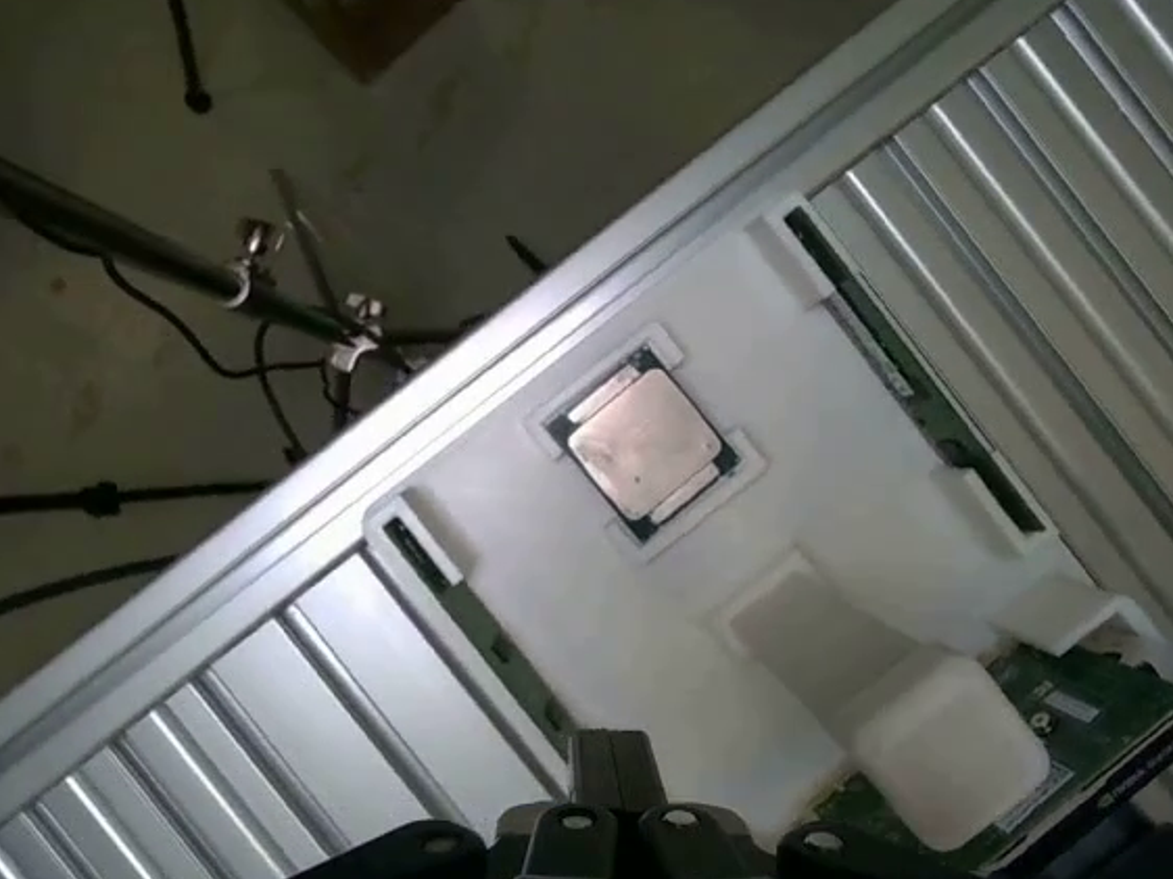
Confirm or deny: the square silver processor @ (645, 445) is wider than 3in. Nope
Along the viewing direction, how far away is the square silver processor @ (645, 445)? It's roughly 27.8cm from the lens.
